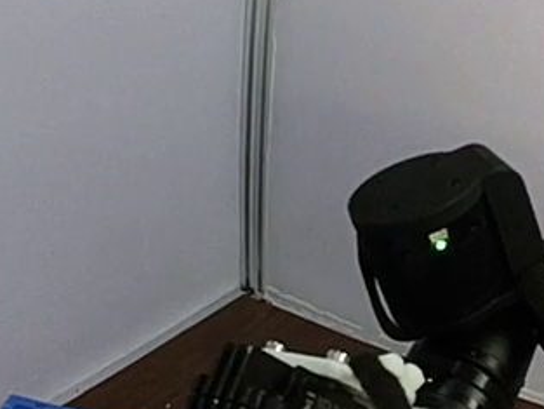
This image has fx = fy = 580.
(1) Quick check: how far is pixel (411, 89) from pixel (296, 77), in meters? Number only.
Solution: 0.181
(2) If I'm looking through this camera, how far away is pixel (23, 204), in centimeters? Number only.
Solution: 61.6
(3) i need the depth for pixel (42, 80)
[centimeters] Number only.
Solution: 59.6
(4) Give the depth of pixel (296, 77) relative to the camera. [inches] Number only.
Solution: 32.6
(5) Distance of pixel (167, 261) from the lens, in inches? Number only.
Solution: 32.5
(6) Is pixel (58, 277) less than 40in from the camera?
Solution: Yep.
